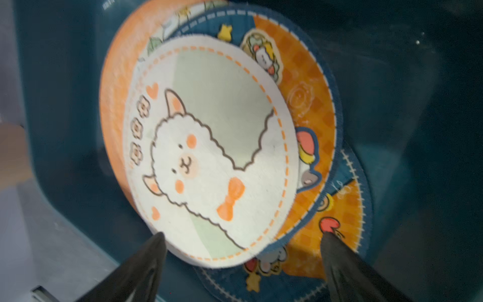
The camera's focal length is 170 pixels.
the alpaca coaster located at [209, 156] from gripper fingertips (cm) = 6.3
